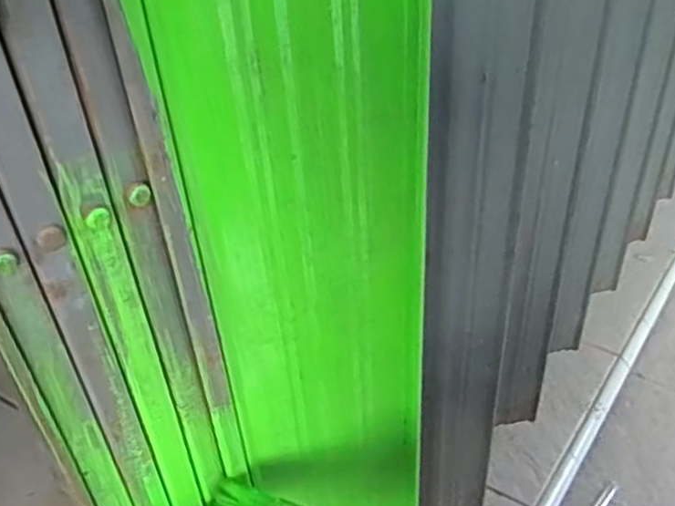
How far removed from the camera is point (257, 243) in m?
0.354

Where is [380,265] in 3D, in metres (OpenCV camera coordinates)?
(0.023, 0.008, 0.367)

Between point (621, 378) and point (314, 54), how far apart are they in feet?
2.460

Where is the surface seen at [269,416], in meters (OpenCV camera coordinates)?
(-0.040, 0.099, 0.419)

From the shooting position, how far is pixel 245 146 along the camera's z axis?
0.324 m

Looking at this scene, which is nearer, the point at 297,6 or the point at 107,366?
the point at 297,6

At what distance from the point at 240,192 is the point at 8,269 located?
10.4 centimetres

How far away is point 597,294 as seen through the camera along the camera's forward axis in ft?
3.184

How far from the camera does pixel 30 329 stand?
0.295 metres

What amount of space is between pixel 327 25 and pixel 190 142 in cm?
7.6

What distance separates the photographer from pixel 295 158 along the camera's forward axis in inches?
13.03

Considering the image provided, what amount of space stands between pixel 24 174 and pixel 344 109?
0.427ft

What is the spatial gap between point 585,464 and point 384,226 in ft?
1.918

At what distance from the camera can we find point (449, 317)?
53.5cm

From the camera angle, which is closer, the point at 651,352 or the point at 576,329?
the point at 576,329

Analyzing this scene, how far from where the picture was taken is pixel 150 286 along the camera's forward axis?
337mm

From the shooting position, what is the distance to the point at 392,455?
0.453 m

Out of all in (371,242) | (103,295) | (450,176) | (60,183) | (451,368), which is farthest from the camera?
(451,368)

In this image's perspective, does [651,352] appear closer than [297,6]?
No

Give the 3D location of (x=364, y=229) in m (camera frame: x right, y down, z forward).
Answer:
(0.014, -0.010, 0.354)

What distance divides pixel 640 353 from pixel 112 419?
79.2 centimetres

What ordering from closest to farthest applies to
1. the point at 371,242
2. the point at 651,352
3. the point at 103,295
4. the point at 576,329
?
the point at 103,295
the point at 371,242
the point at 576,329
the point at 651,352

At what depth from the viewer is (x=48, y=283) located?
0.295 meters
